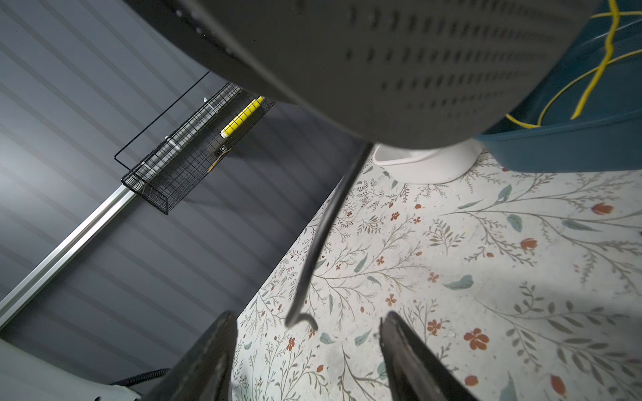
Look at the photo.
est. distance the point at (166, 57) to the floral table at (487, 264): 0.71 m
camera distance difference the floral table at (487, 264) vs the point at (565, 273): 0.04 m
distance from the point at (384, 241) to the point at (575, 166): 0.21 m
